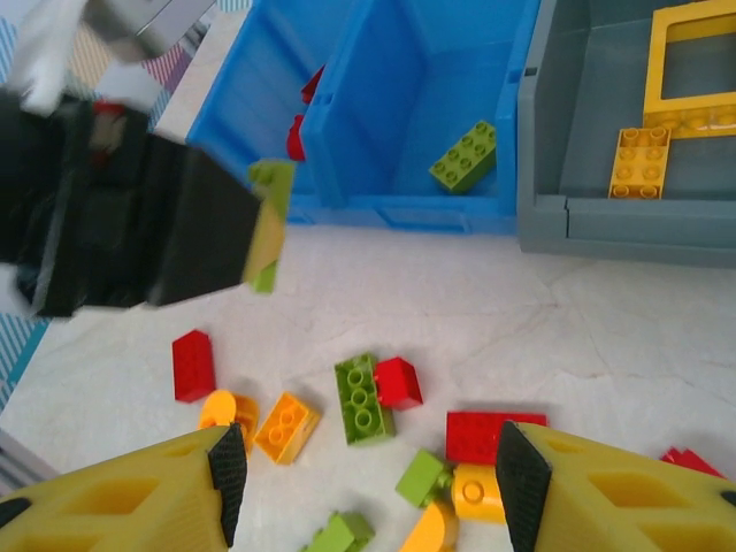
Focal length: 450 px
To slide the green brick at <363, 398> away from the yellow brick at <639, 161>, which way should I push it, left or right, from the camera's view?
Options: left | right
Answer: left
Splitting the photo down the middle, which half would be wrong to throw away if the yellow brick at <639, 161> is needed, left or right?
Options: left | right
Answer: right
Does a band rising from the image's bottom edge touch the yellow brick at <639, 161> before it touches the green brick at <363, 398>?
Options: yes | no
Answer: no
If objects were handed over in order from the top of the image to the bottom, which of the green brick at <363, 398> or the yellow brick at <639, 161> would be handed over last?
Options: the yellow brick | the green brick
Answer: the green brick
